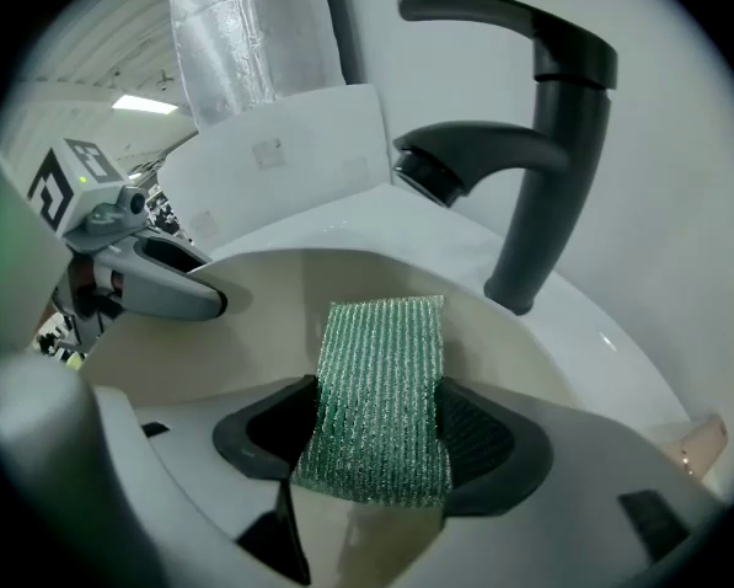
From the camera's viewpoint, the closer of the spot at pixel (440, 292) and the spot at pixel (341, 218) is the spot at pixel (440, 292).
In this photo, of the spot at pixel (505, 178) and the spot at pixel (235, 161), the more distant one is the spot at pixel (235, 161).
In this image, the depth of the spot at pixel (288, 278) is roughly 0.15 m.
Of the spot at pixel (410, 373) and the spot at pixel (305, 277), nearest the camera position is the spot at pixel (410, 373).
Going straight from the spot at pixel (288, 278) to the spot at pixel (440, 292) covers 0.13 m.
